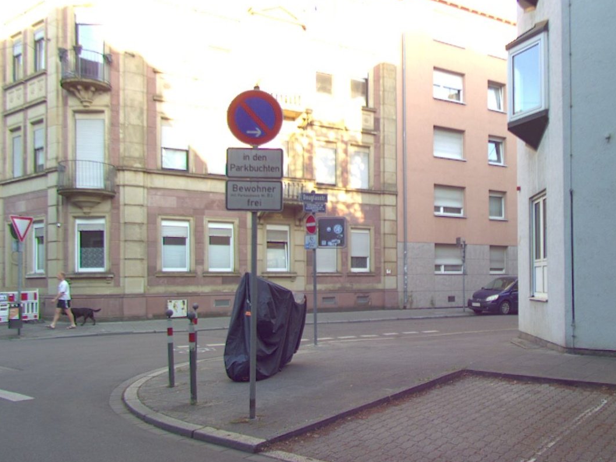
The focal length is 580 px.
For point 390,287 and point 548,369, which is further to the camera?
point 390,287

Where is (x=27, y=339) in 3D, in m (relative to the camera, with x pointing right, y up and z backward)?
(-7.76, -2.99, -17.08)

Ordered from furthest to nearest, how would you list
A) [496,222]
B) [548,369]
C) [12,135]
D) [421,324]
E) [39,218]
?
[496,222] → [12,135] → [39,218] → [421,324] → [548,369]

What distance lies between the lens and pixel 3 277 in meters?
23.8

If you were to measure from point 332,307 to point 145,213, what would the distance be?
814cm

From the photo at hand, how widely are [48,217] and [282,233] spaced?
27.0 feet

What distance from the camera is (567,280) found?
951 centimetres

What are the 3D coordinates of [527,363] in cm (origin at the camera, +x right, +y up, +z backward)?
(343, -200, -864)

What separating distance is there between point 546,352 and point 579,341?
0.85m

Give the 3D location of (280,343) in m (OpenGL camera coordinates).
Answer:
(-0.39, -1.63, -8.68)

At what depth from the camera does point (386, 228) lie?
25.6 m

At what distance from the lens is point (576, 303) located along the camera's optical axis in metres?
9.40

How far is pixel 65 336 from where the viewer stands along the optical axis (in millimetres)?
17559

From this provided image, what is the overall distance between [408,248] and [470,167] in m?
5.46

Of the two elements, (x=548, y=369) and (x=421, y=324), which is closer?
(x=548, y=369)

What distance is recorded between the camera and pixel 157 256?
21303 millimetres

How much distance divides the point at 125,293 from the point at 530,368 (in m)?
15.6

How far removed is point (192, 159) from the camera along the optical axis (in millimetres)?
22116

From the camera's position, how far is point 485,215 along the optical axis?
28246 millimetres

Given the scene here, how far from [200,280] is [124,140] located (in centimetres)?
539

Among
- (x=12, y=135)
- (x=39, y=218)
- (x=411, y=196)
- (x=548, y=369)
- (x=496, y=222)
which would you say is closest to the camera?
(x=548, y=369)

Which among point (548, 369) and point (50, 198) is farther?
point (50, 198)

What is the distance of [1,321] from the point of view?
1950 cm
